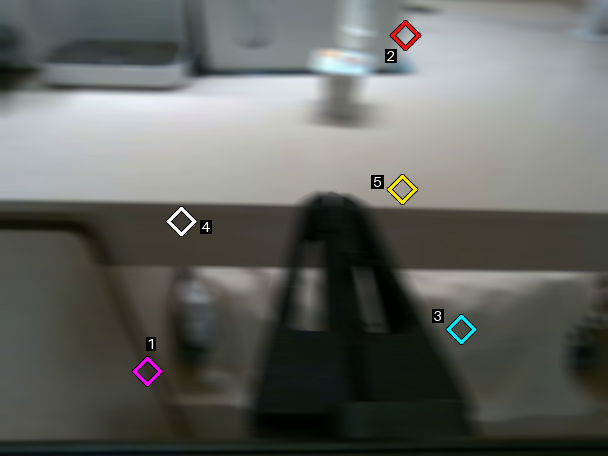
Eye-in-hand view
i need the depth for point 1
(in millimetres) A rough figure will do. Roughly 603 mm
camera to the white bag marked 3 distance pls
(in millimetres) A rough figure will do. Roughly 722 mm
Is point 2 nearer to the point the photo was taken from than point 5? No
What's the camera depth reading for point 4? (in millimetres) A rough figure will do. Roughly 401 mm
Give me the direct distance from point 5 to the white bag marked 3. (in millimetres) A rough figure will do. Roughly 418 mm
